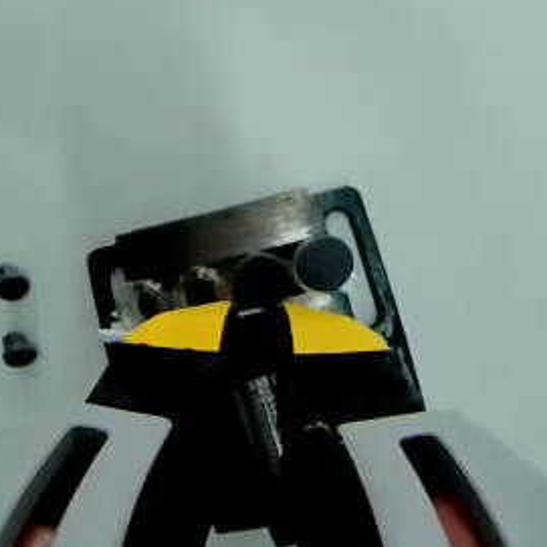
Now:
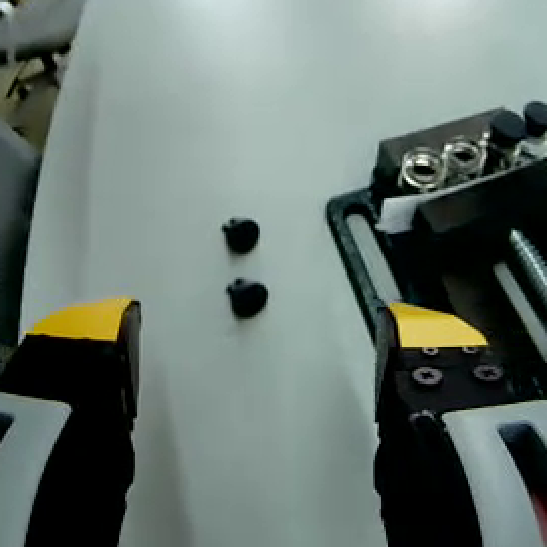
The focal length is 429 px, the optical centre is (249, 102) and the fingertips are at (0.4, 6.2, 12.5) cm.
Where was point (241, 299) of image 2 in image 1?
[9, 357]
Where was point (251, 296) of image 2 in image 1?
[17, 354]
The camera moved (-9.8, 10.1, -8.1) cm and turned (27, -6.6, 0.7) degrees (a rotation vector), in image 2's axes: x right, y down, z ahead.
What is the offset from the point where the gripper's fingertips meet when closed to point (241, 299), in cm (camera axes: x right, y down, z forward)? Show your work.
Same point in image 1: (9, 357)
Lens distortion: too large to triangulate
Depth by eye ≈ 17.8 cm
Right of the camera ≈ -0.4 cm
Down from the camera ≈ 8.8 cm
Offset = (right, down, depth) - fingertips = (-0.4, 8.8, 17.8) - (0.4, 6.2, 12.5) = (-0.8, 2.6, 5.3) cm
Between the fingers? no
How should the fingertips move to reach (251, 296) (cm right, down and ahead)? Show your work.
Same point in image 1: (17, 354)
Lens distortion: too large to triangulate
Depth by eye ≈ 17.9 cm
Right of the camera ≈ 0.1 cm
Down from the camera ≈ 8.7 cm
Offset = (right, down, depth) - fingertips = (0.1, 8.7, 17.9) - (0.4, 6.2, 12.5) = (-0.3, 2.5, 5.4) cm
Between the fingers? no
